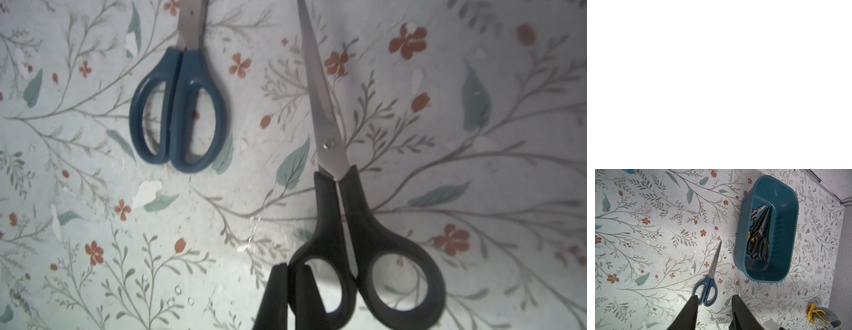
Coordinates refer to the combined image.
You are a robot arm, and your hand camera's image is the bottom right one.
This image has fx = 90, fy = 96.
Depth of the teal storage box at pixel column 782, row 231 from the viewer in cm? A rough figure will do.
28
Please check if the teal storage box at pixel column 782, row 231's width goes beyond 11 cm. Return a boolean.
True
How long is it, the teal storage box at pixel column 782, row 231 in cm? A rough figure will do.
24
